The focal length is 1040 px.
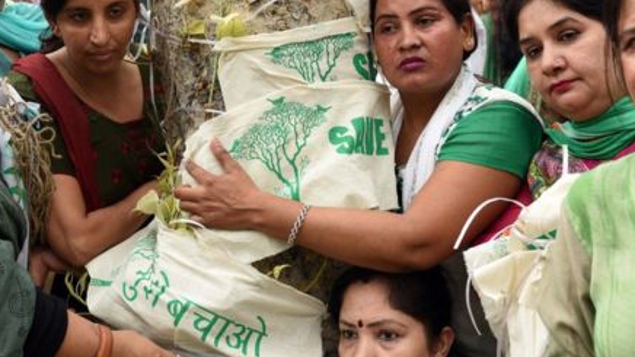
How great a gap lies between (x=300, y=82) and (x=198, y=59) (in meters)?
0.29

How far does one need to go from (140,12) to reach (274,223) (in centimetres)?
92

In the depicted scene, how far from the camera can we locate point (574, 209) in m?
2.06

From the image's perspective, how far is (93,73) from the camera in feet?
9.71

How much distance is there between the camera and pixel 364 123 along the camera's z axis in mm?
2750

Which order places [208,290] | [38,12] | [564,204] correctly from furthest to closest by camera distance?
1. [38,12]
2. [208,290]
3. [564,204]

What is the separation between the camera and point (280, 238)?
2.63 meters

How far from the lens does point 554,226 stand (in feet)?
7.73

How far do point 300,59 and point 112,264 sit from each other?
74 cm

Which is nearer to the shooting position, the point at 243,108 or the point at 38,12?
the point at 243,108

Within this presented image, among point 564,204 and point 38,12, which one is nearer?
point 564,204

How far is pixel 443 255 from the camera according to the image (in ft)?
8.82

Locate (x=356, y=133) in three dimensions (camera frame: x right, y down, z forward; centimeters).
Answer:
(10, -12, 273)

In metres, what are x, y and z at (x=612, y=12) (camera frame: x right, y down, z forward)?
(0.58, -0.33, 2.06)

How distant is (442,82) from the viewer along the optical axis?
9.22 feet

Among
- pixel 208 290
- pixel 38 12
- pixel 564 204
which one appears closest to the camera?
pixel 564 204

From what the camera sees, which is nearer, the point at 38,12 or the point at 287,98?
the point at 287,98

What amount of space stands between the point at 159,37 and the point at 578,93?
1163 mm

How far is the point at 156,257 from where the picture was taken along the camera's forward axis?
8.73 ft

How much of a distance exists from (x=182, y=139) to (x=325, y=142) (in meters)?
0.43

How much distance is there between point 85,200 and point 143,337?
469 millimetres

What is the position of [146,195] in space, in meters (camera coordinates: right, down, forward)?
(-0.46, 0.05, 2.80)

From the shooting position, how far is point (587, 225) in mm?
2032
